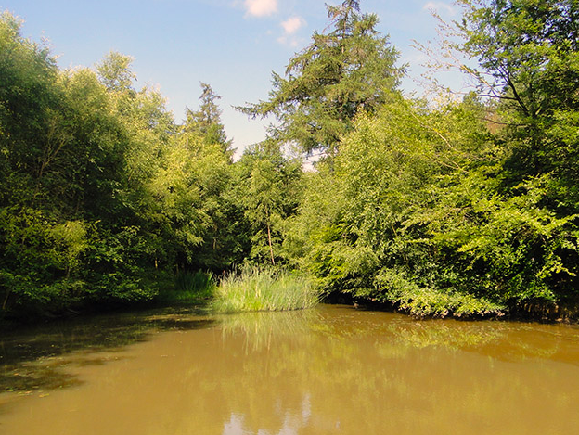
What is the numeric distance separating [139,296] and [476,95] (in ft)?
40.2

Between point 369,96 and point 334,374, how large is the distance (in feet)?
56.1

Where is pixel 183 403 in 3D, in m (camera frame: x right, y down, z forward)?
(-1.36, 2.39, 6.12)

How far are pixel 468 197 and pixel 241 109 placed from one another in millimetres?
16081

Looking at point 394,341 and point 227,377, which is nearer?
point 227,377

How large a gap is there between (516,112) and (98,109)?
38.7ft

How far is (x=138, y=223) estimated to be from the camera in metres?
16.4

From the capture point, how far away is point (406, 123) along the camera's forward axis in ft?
45.7

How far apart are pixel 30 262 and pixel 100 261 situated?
2.72 meters

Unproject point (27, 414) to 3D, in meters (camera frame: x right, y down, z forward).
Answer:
(-3.08, 2.31, 5.68)

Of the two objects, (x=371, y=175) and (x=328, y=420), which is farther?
(x=371, y=175)

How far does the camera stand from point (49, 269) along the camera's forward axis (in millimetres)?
13102

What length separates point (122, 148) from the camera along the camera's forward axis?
48.2ft

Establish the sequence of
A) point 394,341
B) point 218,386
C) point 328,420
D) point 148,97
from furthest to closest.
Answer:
point 148,97
point 394,341
point 218,386
point 328,420

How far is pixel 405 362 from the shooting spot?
8.23 metres

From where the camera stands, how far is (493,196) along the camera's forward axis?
11.6 metres

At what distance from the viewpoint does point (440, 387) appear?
6.70 m

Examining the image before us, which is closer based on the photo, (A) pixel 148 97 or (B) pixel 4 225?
(B) pixel 4 225

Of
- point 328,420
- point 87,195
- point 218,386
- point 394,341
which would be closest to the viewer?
point 328,420

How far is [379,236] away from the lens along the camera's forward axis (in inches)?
531

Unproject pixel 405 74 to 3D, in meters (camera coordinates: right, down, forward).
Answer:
(5.80, -7.18, 22.87)

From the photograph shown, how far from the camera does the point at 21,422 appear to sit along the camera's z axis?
213 inches

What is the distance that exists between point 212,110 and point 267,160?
2202 cm
